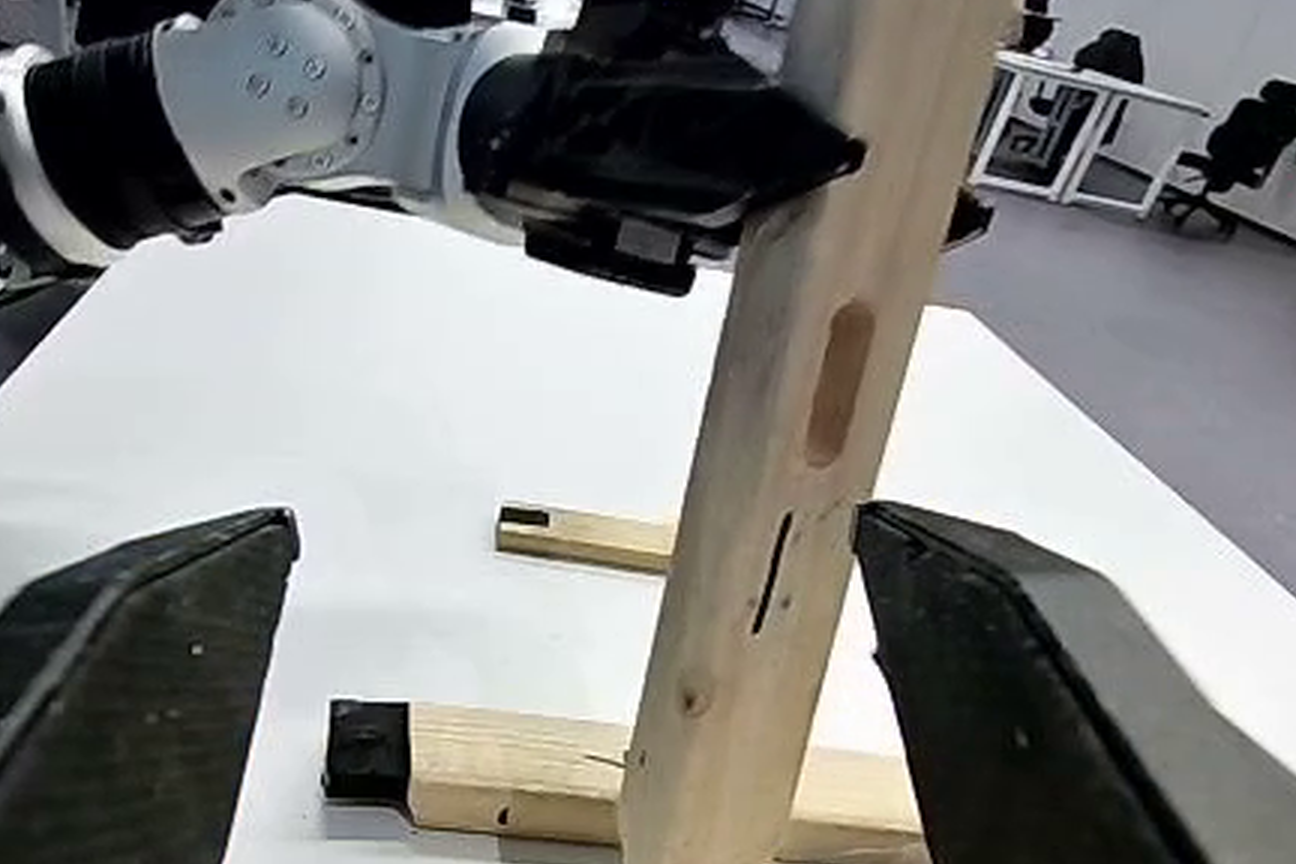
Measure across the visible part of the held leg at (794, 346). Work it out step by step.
True size ~ 3.6 cm
Endpoints: (725, 328), (904, 376)
Size in pixels = sqrt((904 - 725)**2 + (376 - 328)**2) = 185 px
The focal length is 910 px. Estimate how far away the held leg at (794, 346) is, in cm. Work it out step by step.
Depth = focal length * true size / size in pixels = 910 * 3.6 / 185 = 17.7 cm
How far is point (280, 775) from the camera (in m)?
0.291
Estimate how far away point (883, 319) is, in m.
0.177
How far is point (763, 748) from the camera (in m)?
0.204
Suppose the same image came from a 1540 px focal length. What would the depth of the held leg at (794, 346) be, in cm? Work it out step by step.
Depth = focal length * true size / size in pixels = 1540 * 3.6 / 185 = 30.0 cm
